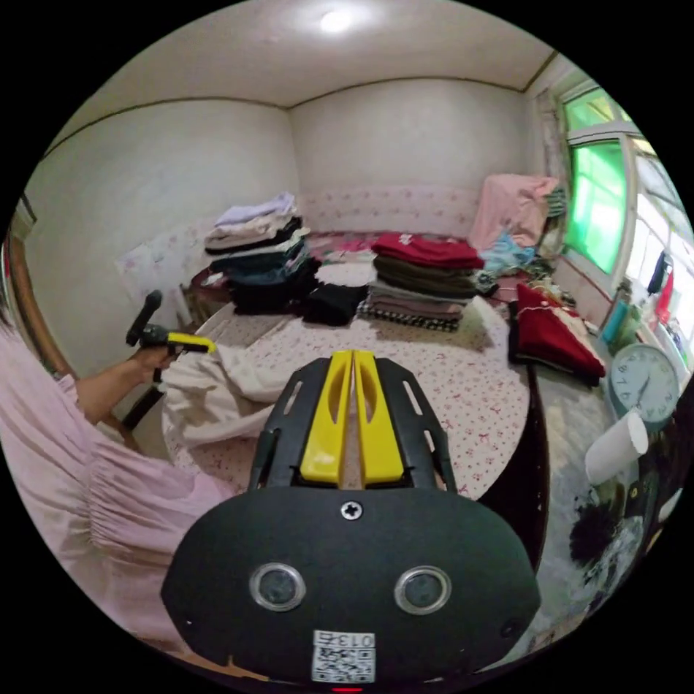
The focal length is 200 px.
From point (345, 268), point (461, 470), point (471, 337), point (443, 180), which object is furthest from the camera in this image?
point (443, 180)

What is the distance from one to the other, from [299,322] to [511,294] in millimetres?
1563

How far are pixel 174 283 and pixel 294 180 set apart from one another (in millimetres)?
2889

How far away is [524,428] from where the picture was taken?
0.489 meters

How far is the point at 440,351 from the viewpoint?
791mm

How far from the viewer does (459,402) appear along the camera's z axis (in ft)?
1.983

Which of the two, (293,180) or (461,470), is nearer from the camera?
(461,470)

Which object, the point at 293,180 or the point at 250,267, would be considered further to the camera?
the point at 293,180

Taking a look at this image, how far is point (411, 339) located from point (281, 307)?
2.351 feet

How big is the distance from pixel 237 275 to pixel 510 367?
142.0 centimetres

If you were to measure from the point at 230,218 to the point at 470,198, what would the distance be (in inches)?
135.00

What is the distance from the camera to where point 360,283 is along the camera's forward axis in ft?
4.326

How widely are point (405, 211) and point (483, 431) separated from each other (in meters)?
3.617

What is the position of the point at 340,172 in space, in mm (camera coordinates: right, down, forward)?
(-120, -3084, 2889)

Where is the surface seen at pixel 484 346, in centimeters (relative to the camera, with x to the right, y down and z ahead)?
(60.1, -0.7, 78.2)

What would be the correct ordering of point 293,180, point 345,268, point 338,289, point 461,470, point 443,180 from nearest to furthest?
point 461,470 < point 338,289 < point 345,268 < point 443,180 < point 293,180

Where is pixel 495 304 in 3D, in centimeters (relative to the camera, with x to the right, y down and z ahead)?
(102.2, -29.9, 118.6)

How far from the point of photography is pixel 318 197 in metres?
3.349

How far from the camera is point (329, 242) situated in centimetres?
293.6

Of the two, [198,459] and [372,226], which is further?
[372,226]

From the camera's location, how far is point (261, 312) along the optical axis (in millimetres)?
1155

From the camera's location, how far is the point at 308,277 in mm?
1110

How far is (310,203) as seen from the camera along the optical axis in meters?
3.476
